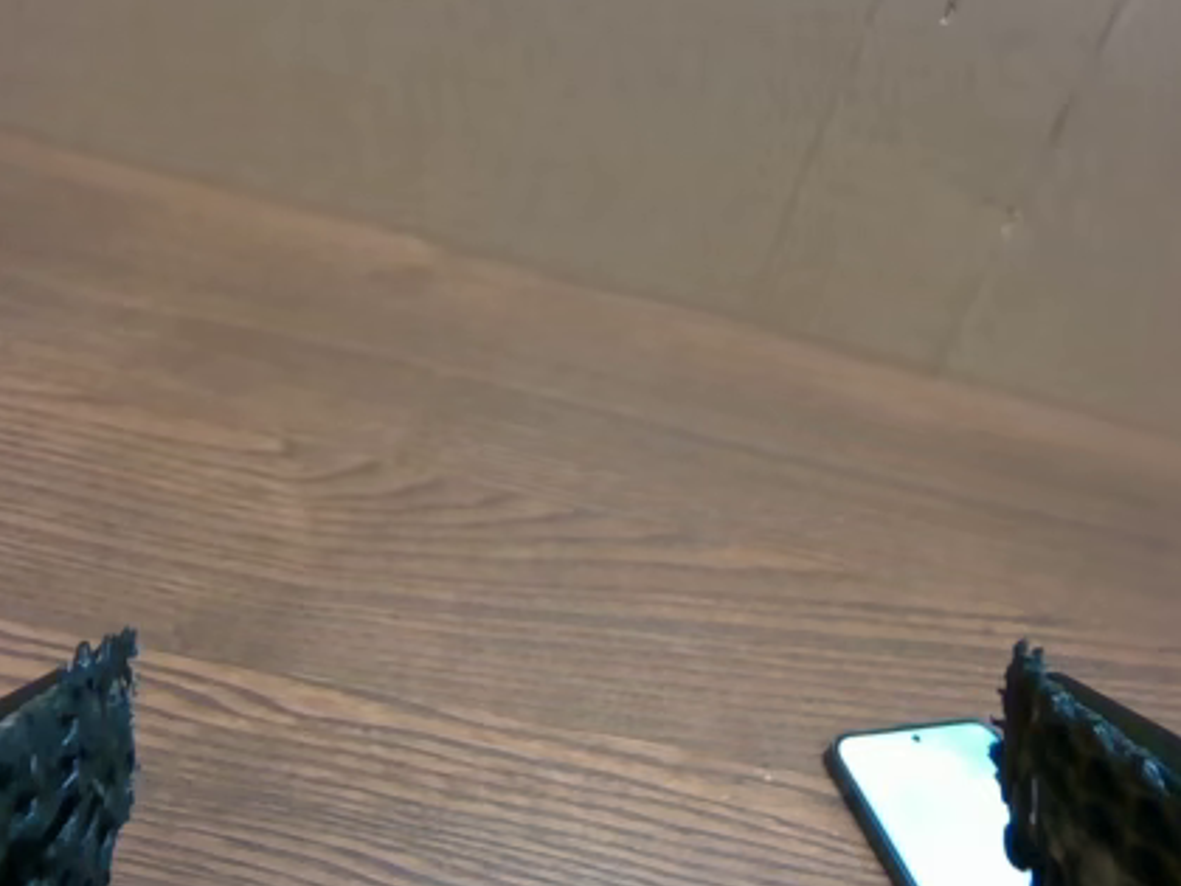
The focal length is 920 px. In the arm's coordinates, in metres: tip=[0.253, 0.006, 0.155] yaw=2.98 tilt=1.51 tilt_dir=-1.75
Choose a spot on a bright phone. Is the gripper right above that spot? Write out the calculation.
Bright phone: pixel (915, 774)
Spot straight below the gripper: below the image
Gap right in the image ≈ 0.170 m
Gap up in the image ≈ 0.143 m
Image right, in the arm's axes = (cos(yaw), sin(yaw)) = (cos(2.98), sin(2.98)) = (-0.987, 0.161)
Image up, in the arm's axes = (-sin(yaw), cos(yaw)) = (-0.161, -0.987)
Move = gap right · image right + gap up · image up = 0.170 · (-0.987, 0.161) + 0.143 · (-0.161, -0.987) = (-0.191, -0.114) m
Goal = tip + move = (0.253, 0.006) + (-0.191, -0.114) = (0.062, -0.108) m
Length of the move = √((-0.191)² + (-0.114)²) = 0.222 m
Lined up (within 0.02 m)? 0.222 ≥ 0.02, so no
